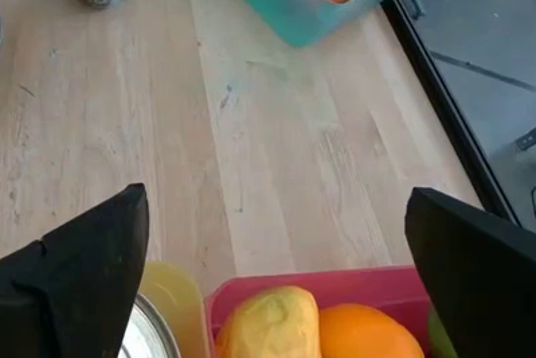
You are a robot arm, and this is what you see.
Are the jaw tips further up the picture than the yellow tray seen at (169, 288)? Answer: Yes.
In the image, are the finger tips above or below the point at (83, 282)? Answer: The finger tips appear above the point at (83, 282) in the image.
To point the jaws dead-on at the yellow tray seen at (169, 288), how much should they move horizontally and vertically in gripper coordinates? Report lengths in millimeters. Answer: The sideways and vertical offset from the gripper's axis to the yellow tray seen at (169, 288) is 37 millimeters left and 71 millimeters down.
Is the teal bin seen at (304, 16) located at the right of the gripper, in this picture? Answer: yes
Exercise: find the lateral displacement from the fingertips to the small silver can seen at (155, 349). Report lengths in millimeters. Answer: About 37 millimeters left.
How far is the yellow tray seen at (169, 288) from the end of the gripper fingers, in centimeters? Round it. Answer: About 9 centimeters from the yellow tray seen at (169, 288).
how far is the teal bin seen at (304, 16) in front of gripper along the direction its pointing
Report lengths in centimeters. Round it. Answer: Roughly 34 centimeters ahead of the tips.
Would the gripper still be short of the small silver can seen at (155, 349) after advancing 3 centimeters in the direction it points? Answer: no
